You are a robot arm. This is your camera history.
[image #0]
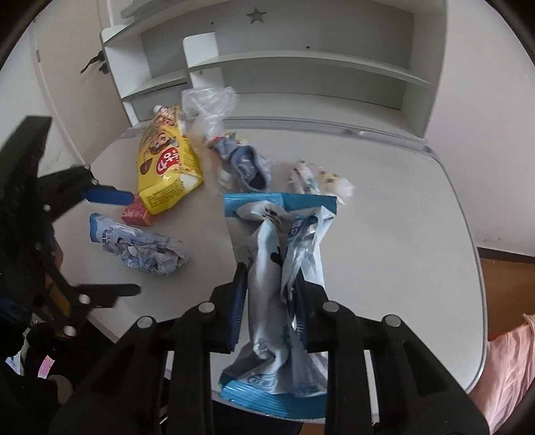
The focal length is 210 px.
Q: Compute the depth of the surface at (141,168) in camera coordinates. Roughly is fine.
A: 215mm
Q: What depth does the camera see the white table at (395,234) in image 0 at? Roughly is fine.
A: 191mm
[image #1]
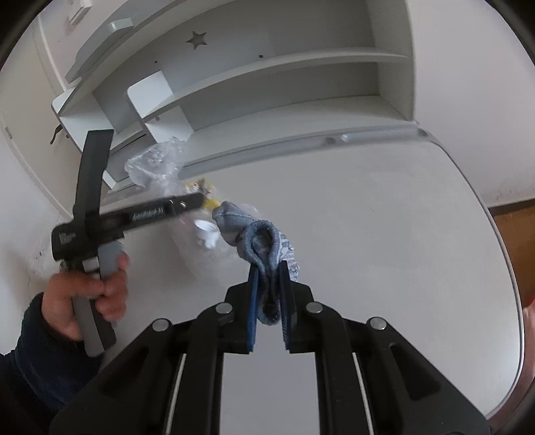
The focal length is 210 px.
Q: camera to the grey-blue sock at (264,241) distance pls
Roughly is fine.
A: 120mm
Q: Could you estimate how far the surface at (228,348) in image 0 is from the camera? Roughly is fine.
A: 61mm
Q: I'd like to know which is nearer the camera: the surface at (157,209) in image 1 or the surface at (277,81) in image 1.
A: the surface at (157,209) in image 1
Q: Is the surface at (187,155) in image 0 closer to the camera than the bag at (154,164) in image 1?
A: no
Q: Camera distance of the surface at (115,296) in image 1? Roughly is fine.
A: 150mm
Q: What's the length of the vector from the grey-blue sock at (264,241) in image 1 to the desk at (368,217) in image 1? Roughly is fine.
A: 124mm
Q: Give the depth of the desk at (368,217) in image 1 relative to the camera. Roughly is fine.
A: 189mm
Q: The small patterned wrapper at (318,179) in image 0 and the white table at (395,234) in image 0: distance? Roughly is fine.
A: 105mm
